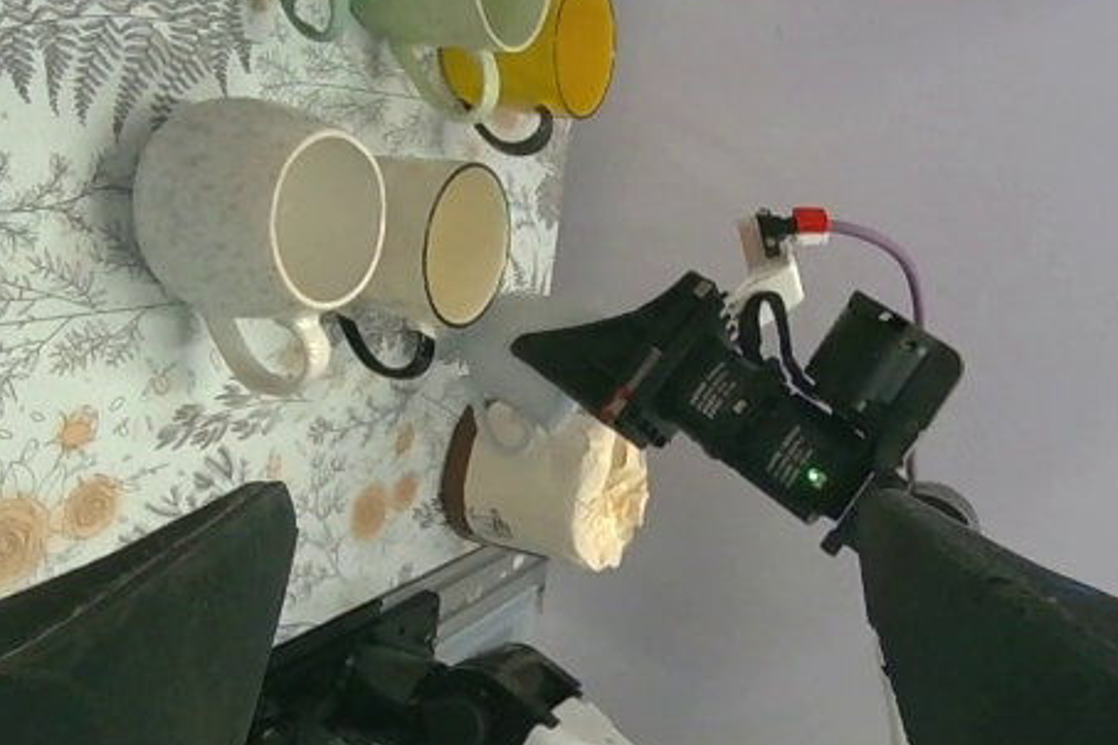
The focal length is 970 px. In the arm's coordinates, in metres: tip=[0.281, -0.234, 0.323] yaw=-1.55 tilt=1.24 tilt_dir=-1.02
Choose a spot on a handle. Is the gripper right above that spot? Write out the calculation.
Handle: at (248, 368)
Where the gripper would land: left of the picture
Error right in the picture ≈ 0.211 m
Error up in the picture ≈ -0.086 m
Picture right, in the arm's axes = (cos(yaw), sin(yaw)) = (cos(-1.55), sin(-1.55)) = (0.021, -1.000)
Picture up, in the arm's axes = (-sin(yaw), cos(yaw)) = (1.000, 0.021)
Move = error right * picture right + error up * picture up = 0.211 * (0.021, -1.000) + (-0.086) * (1.000, 0.021) = (-0.082, -0.213) m
New position = tip + move = (0.281, -0.234) + (-0.082, -0.213) = (0.199, -0.447) m
Distance to move = sqrt((-0.082)^2 + (-0.213)^2) = 0.228 m
Lined up (within 0.02 m)? 0.228 >= 0.02, so no
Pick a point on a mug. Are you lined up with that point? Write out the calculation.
Mug: at (260, 201)
Where the gripper would land: left of the picture
Error right in the picture ≈ 0.183 m
Error up in the picture ≈ 0.000 m
Picture right, in the arm's axes = (cos(yaw), sin(yaw)) = (cos(-1.55), sin(-1.55)) = (0.021, -1.000)
Picture up, in the arm's axes = (-sin(yaw), cos(yaw)) = (1.000, 0.021)
Move = error right * picture right + error up * picture up = 0.183 * (0.021, -1.000) + 0.000 * (1.000, 0.021) = (0.004, -0.183) m
New position = tip + move = (0.281, -0.234) + (0.004, -0.183) = (0.285, -0.417) m
Distance to move = sqrt(0.004^2 + (-0.183)^2) = 0.183 m
Lined up (within 0.02 m)? 0.183 >= 0.02, so no
